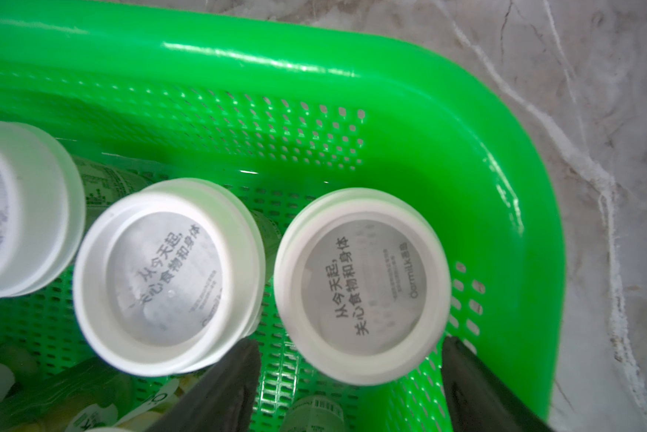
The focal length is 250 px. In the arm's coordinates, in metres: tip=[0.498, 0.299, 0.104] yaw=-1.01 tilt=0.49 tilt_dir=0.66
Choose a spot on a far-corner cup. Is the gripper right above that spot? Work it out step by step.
Far-corner cup: pixel (362, 287)
Spot straight below the gripper: (352, 348)
Gap right in the picture ≈ 0.004 m
Gap up in the picture ≈ 0.023 m
Picture right, in the arm's axes = (cos(yaw), sin(yaw)) = (cos(-1.01), sin(-1.01)) = (0.532, -0.847)
Picture up, in the arm's axes = (-sin(yaw), cos(yaw)) = (0.847, 0.532)
Move = gap right · picture right + gap up · picture up = 0.004 · (0.532, -0.847) + 0.023 · (0.847, 0.532) = (0.022, 0.009) m
Goal = tip + move = (0.498, 0.299) + (0.022, 0.009) = (0.520, 0.308) m
Distance to move = √(0.022² + 0.009²) = 0.024 m
Lined up (within 0.02 m)? 0.024 ≥ 0.02, so no
